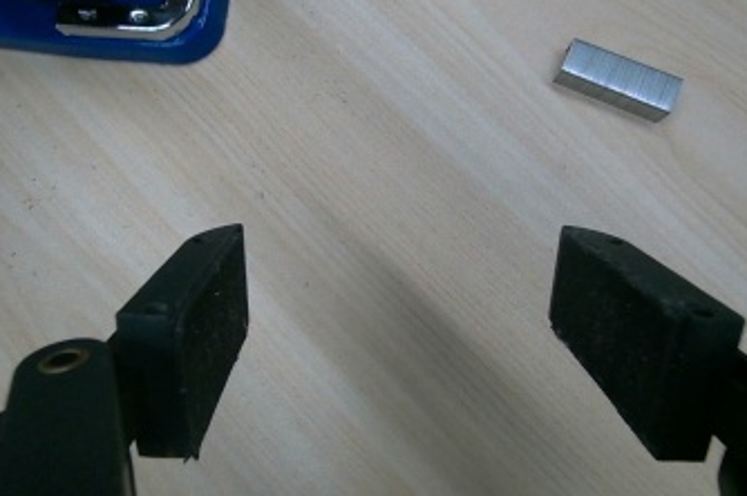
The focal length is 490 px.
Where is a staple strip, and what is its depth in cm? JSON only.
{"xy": [620, 79], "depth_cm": 15.2}
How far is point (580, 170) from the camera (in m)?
0.15
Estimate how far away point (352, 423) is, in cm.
14.7
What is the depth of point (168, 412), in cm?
6.8
